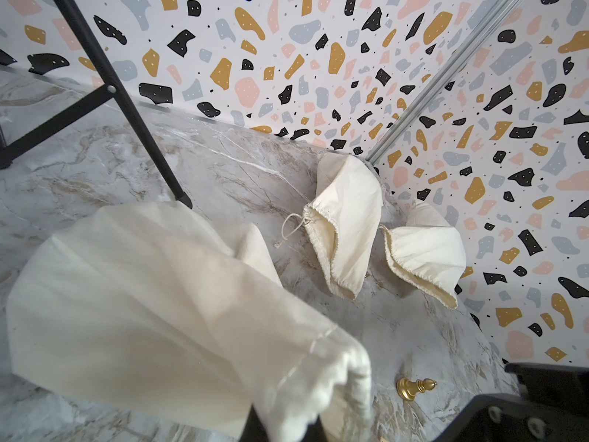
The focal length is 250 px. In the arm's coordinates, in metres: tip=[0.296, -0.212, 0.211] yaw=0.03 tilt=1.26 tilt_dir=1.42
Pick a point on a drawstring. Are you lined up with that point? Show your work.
Drawstring: pixel (278, 244)
Going straight down, the gripper lands at: (176, 428)
Offset right in the image ≈ 0.094 m
Offset up in the image ≈ 0.230 m
Image right, in the arm's axes = (cos(yaw), sin(yaw)) = (cos(0.03), sin(0.03)) = (1.000, 0.030)
Image up, in the arm's axes = (-sin(yaw), cos(yaw)) = (-0.030, 1.000)
Move = offset right * image right + offset up * image up = 0.094 * (1.000, 0.030) + 0.230 * (-0.030, 1.000) = (0.087, 0.233) m
Goal = tip + move = (0.296, -0.212) + (0.087, 0.233) = (0.383, 0.021) m
Distance to move = sqrt(0.087^2 + 0.233^2) = 0.249 m
Lined up (within 0.02 m)? 0.249 >= 0.02, so no
